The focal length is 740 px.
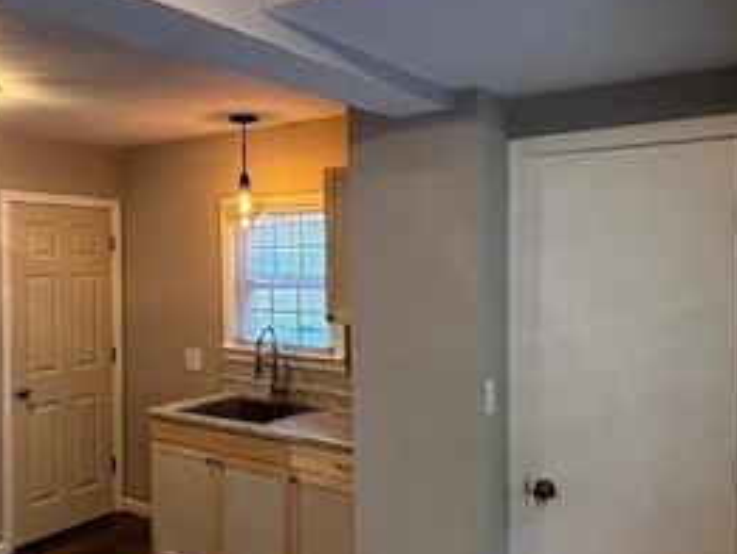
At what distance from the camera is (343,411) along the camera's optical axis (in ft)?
12.7

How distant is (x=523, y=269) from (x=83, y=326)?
294cm

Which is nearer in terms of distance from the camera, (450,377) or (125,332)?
(450,377)

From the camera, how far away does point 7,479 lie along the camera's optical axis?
3.93m

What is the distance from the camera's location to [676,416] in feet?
8.18

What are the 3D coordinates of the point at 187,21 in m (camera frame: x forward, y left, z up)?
(1.42, 0.36, 0.50)

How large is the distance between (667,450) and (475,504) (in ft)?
2.01

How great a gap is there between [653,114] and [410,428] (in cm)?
127

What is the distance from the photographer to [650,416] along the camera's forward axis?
2526 millimetres

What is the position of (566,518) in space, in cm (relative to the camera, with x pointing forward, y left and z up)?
(264, -64, -82)

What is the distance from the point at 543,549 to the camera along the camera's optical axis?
2.68 metres

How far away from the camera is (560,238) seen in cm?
261

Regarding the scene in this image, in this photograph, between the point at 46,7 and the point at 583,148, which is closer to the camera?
the point at 46,7

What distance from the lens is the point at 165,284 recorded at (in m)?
4.55

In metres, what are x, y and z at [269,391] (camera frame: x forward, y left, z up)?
(4.13, 0.58, -0.65)

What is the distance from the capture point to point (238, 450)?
11.5 ft

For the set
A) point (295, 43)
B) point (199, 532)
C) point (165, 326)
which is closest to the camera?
point (295, 43)

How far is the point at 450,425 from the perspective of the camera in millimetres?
2544

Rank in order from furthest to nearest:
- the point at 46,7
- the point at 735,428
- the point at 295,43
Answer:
the point at 735,428, the point at 295,43, the point at 46,7

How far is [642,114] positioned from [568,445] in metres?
1.10

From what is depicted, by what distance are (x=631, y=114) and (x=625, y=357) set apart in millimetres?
776

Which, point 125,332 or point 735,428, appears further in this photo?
point 125,332

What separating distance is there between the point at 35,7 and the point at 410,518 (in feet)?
6.66
